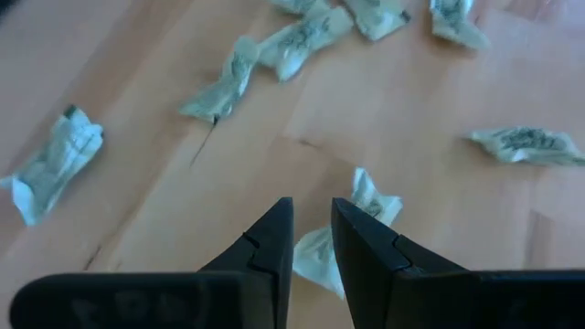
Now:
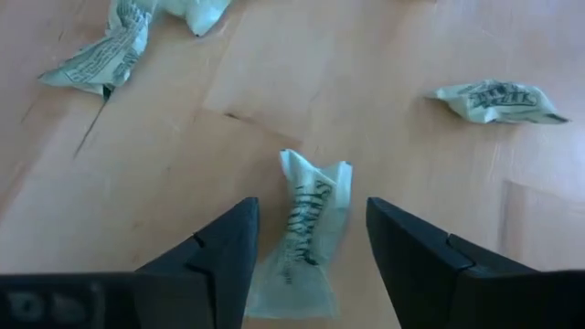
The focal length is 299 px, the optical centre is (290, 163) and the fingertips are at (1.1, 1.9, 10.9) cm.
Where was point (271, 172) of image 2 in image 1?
[333, 187]
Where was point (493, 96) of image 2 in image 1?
[522, 140]
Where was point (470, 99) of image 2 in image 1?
[501, 141]
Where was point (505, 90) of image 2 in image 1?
[533, 135]
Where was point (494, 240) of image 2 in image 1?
[521, 260]
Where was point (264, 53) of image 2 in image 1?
[331, 96]
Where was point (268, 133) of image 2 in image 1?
[331, 158]
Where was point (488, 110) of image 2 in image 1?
[517, 151]
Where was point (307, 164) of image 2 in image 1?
[370, 183]
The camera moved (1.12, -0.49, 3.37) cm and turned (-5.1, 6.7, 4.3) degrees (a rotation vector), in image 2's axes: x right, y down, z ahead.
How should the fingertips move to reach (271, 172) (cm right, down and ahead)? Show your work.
Same point in image 1: (333, 187)
Lens distortion: small
With the camera's turn undone = (333, 187) rotated by (5.1, -6.7, -4.3) degrees = (298, 158)
Shift in x = 298 - 271 = 27 px
Pixels from centre = 298 - 290 = 8 px
Depth = (focal length · move right - pixels from centre · move ahead) / shift = (299 · 1.12 - 8 · 3.37) / 27 = (334.88 - 26.96) / 27 = 307.92 / 27 = 11.4 cm
Right of the camera = (x - centre x) · depth / focal length = (271 - 290) · 11.4 / 299 = -0.7 cm
Down from the camera = (y - centre y) · depth / focal length = (172 - 163) · 11.4 / 299 = 0.3 cm
Offset = (right, down, depth) - fingertips = (-0.7, 0.3, 11.4) - (1.1, 1.9, 10.9) = (-1.8, -1.6, 0.5) cm
Is that point where the fingertips would close? maybe
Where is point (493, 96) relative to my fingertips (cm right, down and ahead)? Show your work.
Same point in image 1: (522, 140)
Lens distortion: small
With the camera's turn undone = (522, 140) rotated by (5.1, -6.7, -4.3) degrees = (470, 101)
Shift in x = 470 - 493 = -23 px
Pixels from centre = 470 - 290 = 180 px
Depth = (focal length · move right - pixels from centre · move ahead) / shift = (299 · 1.12 - 180 · 3.37) / (-23) = (334.88 - 606.6) / (-23) = -271.72 / (-23) = 11.8 cm
Right of the camera = (x - centre x) · depth / focal length = (493 - 290) · 11.8 / 299 = 8.0 cm
Down from the camera = (y - centre y) · depth / focal length = (96 - 163) · 11.8 / 299 = -2.6 cm
Offset = (right, down, depth) - fingertips = (8.0, -2.6, 11.8) - (1.1, 1.9, 10.9) = (6.9, -4.5, 0.9) cm
Is that point where the fingertips would close? no
